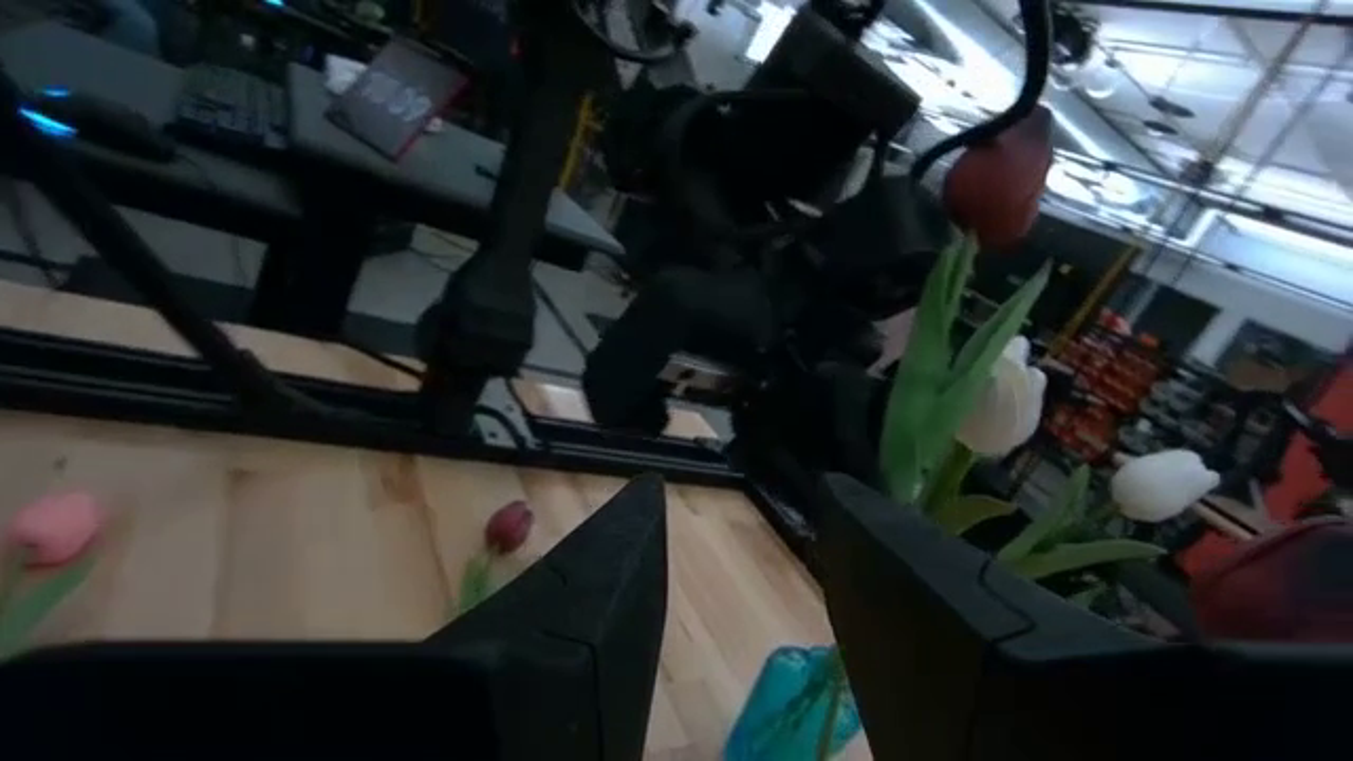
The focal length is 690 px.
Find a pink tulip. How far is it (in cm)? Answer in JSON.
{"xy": [53, 527], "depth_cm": 35.9}
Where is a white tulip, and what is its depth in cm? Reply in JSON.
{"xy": [1163, 483], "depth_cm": 35.8}
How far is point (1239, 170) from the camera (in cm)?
436.4
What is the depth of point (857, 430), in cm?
24.8
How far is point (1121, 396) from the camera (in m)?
3.603
